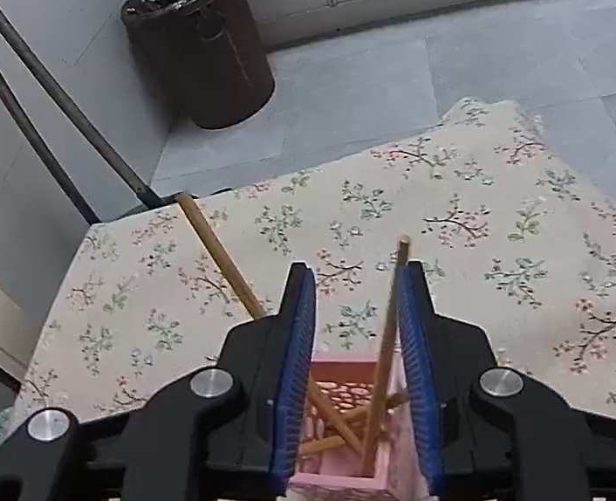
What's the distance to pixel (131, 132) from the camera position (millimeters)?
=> I'd estimate 1019 mm.
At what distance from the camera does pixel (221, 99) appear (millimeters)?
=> Depth: 1050 mm.
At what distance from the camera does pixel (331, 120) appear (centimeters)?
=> It's 101.0 cm away.
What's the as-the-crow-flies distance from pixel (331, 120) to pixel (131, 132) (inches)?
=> Around 15.8 in.
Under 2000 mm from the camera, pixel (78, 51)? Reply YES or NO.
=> YES
